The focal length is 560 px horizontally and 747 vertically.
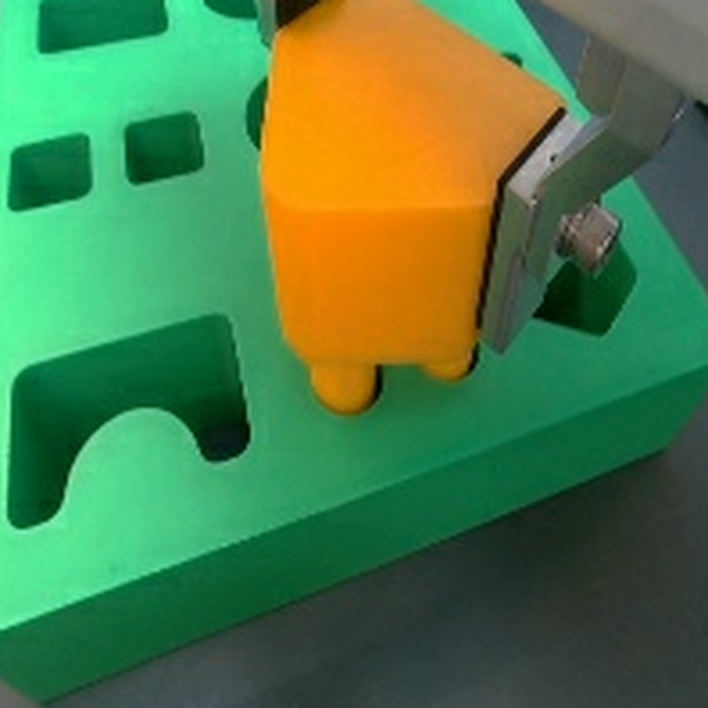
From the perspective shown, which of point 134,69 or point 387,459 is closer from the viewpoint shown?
point 387,459

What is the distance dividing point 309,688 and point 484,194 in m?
0.129

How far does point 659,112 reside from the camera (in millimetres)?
81

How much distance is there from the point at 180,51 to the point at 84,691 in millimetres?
182

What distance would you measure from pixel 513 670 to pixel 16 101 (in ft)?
0.773

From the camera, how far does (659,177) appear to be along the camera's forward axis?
0.937 feet

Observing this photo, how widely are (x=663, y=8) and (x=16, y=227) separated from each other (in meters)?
0.193

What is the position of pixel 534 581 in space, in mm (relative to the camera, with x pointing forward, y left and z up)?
(190, -62, -58)

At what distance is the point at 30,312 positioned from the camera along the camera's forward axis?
171 millimetres

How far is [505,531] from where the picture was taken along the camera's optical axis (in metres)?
0.198

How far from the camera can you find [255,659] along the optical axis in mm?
177

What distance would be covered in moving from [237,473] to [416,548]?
0.071 meters

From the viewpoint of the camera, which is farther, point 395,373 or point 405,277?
point 395,373

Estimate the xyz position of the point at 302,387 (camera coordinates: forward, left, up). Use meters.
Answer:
(0.163, 0.015, -0.007)

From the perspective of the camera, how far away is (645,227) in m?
0.198

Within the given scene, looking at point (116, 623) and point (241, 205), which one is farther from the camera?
point (241, 205)

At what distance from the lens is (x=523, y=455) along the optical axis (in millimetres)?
169

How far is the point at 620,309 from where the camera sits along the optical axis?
7.13 inches

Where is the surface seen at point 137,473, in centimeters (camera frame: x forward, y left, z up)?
(14.9, 5.7, -2.4)

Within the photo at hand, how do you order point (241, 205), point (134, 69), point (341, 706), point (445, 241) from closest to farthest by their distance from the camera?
point (445, 241)
point (341, 706)
point (241, 205)
point (134, 69)

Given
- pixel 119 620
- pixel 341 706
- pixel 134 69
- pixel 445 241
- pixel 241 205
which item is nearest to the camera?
pixel 445 241

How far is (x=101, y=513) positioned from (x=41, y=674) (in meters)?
0.041

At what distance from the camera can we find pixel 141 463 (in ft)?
0.495
